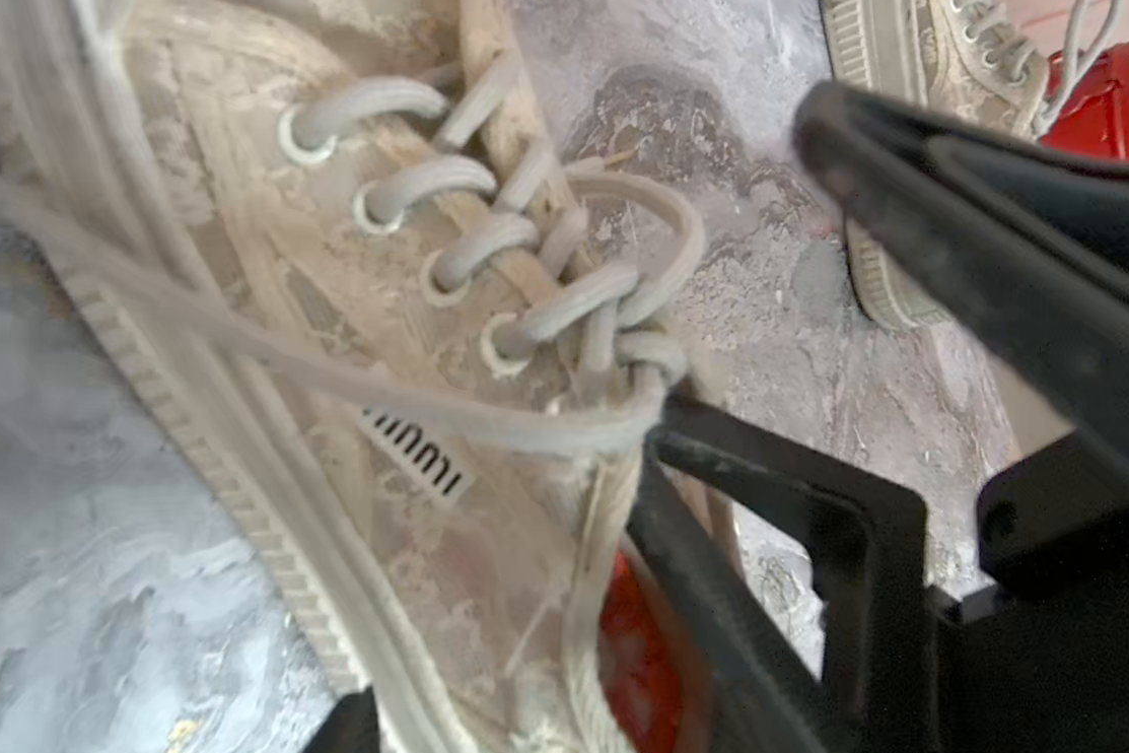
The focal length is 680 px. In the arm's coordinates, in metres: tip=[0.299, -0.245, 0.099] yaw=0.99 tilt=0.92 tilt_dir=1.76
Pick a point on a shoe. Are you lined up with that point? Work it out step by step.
Shoe: at (924, 41)
Spot straight below the gripper: (319, 610)
Offset right in the picture ≈ 0.269 m
Offset up in the picture ≈ 0.201 m
Picture right, in the arm's axes = (cos(yaw), sin(yaw)) = (cos(0.99), sin(0.99)) = (0.549, 0.836)
Picture up, in the arm's axes = (-sin(yaw), cos(yaw)) = (-0.836, 0.549)
Move = offset right × picture right + offset up × picture up = 0.269 × (0.549, 0.836) + 0.201 × (-0.836, 0.549) = (-0.020, 0.335) m
New position = tip + move = (0.299, -0.245) + (-0.020, 0.335) = (0.279, 0.090) m
Distance to move = √((-0.020)² + 0.335²) = 0.336 m
Lined up (within 0.02 m)? 0.336 ≥ 0.02, so no
